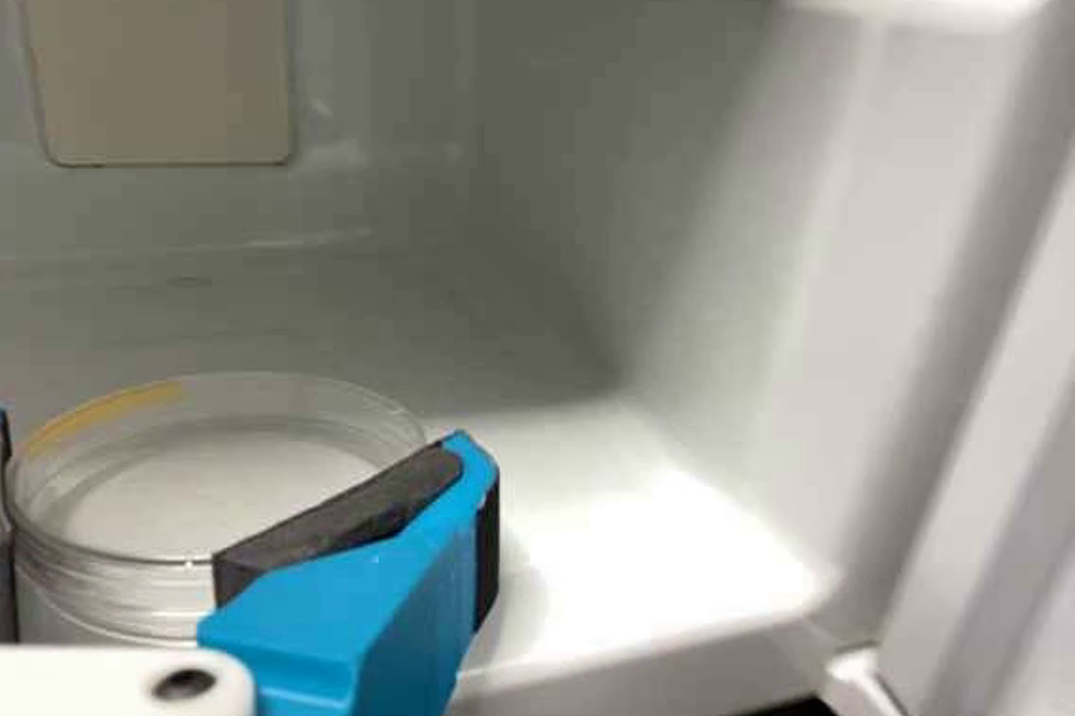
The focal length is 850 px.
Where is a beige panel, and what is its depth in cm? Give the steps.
Location: (159, 42)
Edges: (27, 47), (290, 43)
Size in the image = √((290 - 27)² + (47 - 43)²) = 263 px
Physical size ≈ 11.0 cm
Distance = focal length · physical size / size in the image = 850 · 11.0 / 263 = 35.6 cm
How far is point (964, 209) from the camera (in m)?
0.18
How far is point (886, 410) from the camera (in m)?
0.21
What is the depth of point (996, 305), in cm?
18.0
